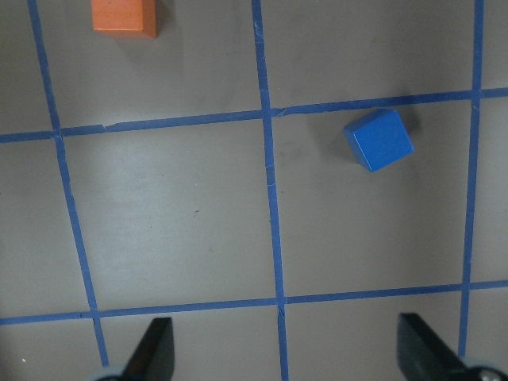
Relative to the camera, the blue block sits at a depth of 377 mm.
Taken left-right from the claw, the blue block is located 112 mm to the right.
To line the gripper up with the blue block in its own frame, it must move 85 mm up.
